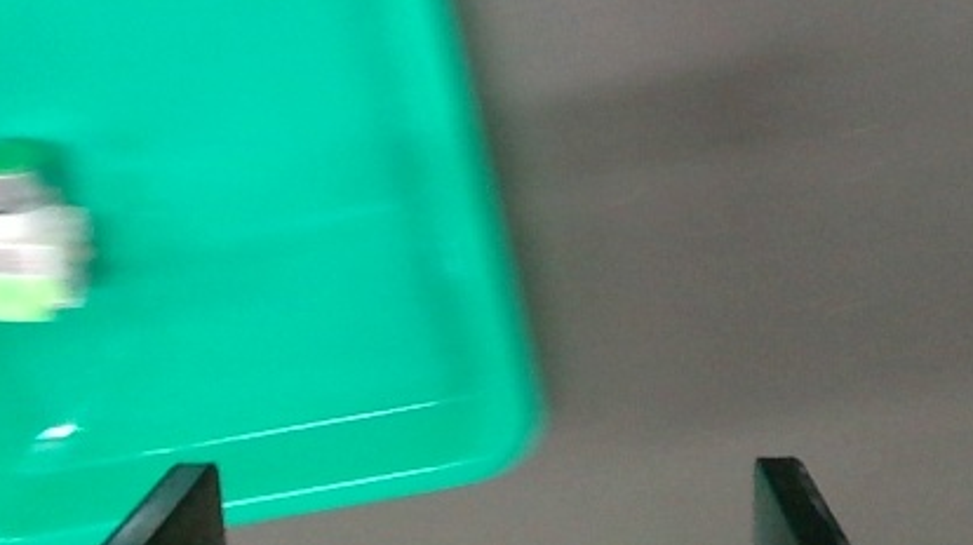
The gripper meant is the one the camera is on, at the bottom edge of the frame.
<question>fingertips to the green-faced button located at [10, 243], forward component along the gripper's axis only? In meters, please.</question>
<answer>~0.161 m</answer>
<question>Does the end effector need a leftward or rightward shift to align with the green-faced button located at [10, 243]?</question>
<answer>left</answer>
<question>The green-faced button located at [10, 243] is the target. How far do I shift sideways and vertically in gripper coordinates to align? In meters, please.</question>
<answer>left 0.182 m, up 0.025 m</answer>
